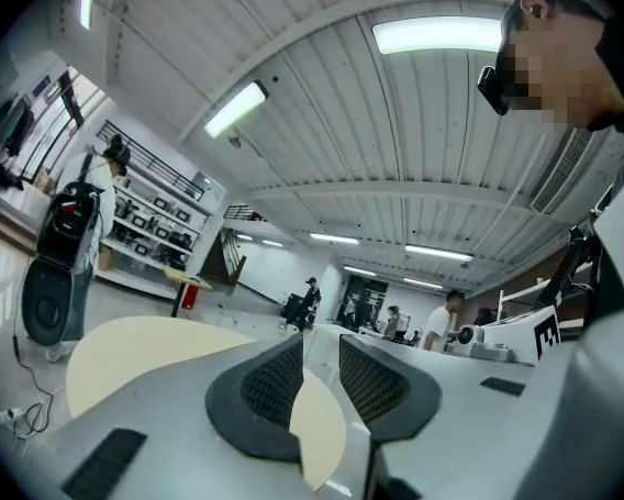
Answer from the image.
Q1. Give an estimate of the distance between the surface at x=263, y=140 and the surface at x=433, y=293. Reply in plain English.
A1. I get 19.6 ft.

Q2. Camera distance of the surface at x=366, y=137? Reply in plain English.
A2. 5.5 ft, roughly.

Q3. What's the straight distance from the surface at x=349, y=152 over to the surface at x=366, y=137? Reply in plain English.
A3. Around 1.1 ft, point to point.

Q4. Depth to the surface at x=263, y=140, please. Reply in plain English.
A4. It's about 7.5 ft away.

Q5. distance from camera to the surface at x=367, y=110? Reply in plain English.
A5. It's 4.4 ft away.

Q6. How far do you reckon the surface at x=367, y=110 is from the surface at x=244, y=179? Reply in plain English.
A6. Just about 10.3 ft.

